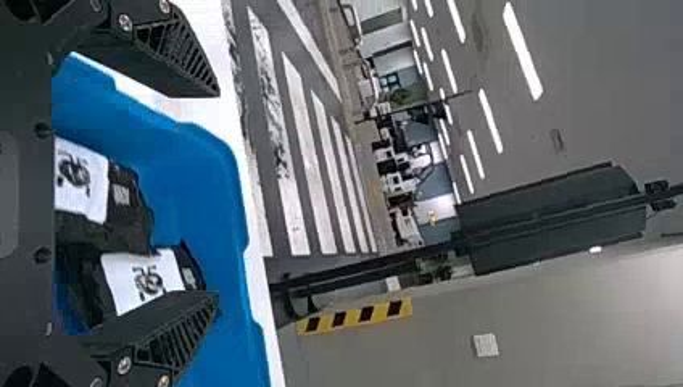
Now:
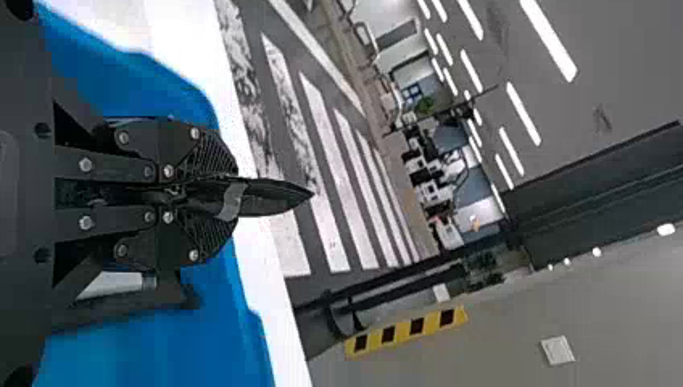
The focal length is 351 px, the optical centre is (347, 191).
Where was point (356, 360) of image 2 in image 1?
[307, 338]
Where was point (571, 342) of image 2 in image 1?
[498, 339]
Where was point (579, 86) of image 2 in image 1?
[543, 107]
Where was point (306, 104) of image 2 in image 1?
[285, 85]
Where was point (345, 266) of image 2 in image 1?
[305, 251]
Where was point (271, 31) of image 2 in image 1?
[258, 6]
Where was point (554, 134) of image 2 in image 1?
[516, 147]
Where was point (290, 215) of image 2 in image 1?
[259, 196]
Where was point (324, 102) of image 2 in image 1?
[302, 84]
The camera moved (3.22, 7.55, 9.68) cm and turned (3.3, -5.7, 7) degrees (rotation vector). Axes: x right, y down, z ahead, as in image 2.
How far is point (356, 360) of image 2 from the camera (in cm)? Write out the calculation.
Match in image 1: (307, 338)
Lens distortion: small
Without the rotation = (307, 338) rotated by (-3.3, 5.7, -7) degrees = (361, 363)
Parallax in x = 361 − 356 = 5 px, too small to triangulate
Estimated depth ≈ 220.3 cm
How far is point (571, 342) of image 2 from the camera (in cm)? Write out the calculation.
Match in image 1: (498, 339)
Lens distortion: small
Without the rotation = (498, 339) rotated by (-3.3, 5.7, -7) degrees = (566, 349)
Parallax in y = 349 − 342 = 7 px, too small to triangulate
Estimated depth ≈ 181.8 cm
